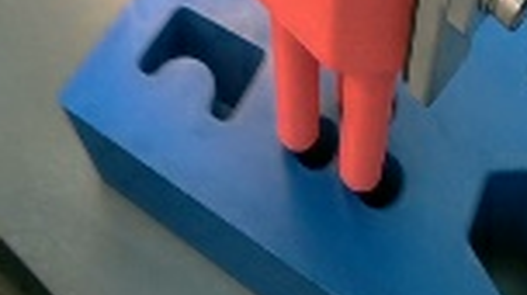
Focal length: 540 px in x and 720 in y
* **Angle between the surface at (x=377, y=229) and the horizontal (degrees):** 0
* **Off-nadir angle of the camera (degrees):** 32
